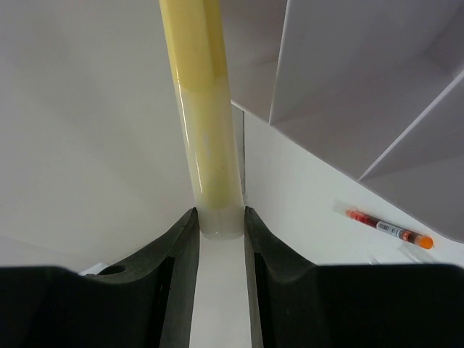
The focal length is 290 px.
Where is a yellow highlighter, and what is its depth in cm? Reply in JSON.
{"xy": [192, 22], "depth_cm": 10.6}
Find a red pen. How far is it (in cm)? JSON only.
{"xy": [424, 242], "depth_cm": 24.7}
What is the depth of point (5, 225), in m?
0.564
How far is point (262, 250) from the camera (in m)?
0.087
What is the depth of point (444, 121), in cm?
10.6
